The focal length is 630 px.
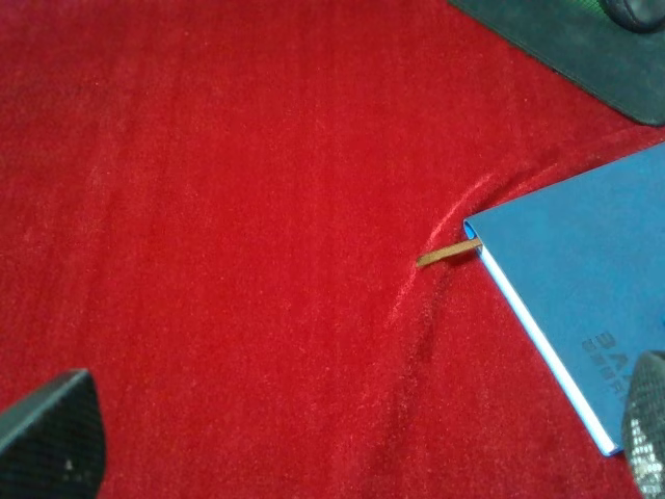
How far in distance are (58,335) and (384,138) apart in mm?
247

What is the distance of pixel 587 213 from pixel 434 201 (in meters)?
0.094

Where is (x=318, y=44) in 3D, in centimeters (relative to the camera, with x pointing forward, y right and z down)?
(50.8, -1.6, -16.7)

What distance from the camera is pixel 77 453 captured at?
0.090 metres

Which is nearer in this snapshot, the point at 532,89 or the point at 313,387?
the point at 313,387

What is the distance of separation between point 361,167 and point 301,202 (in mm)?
50

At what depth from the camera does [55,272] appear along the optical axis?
38.5 cm

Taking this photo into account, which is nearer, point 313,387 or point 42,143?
point 313,387

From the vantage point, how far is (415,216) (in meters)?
0.409

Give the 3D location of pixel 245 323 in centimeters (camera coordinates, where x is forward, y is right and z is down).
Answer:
(36.4, -5.3, 4.1)

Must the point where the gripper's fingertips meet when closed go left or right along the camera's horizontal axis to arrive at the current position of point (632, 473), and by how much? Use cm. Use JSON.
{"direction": "right", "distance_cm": 4.1}

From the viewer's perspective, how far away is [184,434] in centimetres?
32.6

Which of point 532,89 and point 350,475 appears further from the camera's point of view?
point 532,89

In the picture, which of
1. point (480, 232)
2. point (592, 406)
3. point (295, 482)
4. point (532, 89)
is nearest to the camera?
point (592, 406)

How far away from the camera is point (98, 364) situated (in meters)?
0.349

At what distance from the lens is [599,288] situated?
36.1 cm

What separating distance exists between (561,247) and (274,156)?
199 millimetres

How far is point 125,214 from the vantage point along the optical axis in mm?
411

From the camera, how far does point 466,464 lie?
31.8 cm

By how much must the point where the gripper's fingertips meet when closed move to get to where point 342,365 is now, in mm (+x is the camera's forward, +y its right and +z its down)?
(225, -1, 32)

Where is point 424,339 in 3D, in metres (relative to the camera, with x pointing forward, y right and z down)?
(0.358, 0.049, 0.049)

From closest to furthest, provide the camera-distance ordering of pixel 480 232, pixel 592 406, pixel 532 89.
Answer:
1. pixel 592 406
2. pixel 480 232
3. pixel 532 89

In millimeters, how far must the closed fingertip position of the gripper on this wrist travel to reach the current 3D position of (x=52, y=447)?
54

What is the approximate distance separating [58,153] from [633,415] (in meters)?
0.430

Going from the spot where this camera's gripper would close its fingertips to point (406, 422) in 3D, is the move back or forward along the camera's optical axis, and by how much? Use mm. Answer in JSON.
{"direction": "forward", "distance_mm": 206}

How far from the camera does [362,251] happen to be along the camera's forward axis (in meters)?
0.393

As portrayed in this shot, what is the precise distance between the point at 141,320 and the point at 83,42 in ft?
0.876
